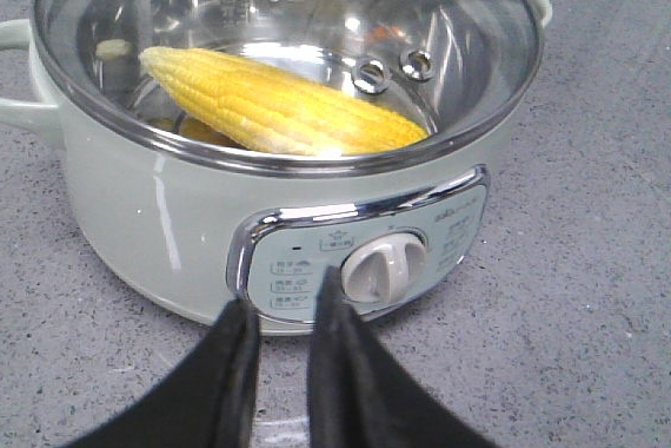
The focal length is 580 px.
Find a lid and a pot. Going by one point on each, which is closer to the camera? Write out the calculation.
Lid: at (429, 35), depth: about 33.2 cm
Pot: at (201, 223), depth: about 22.9 cm
Comparison: 22.9 < 33.2
Closer to the camera: pot
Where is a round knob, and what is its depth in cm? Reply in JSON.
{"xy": [381, 270], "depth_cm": 23.7}
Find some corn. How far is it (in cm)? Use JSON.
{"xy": [274, 111], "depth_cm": 29.7}
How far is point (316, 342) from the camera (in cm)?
11.7
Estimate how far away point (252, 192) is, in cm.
21.4
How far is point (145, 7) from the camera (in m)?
0.33
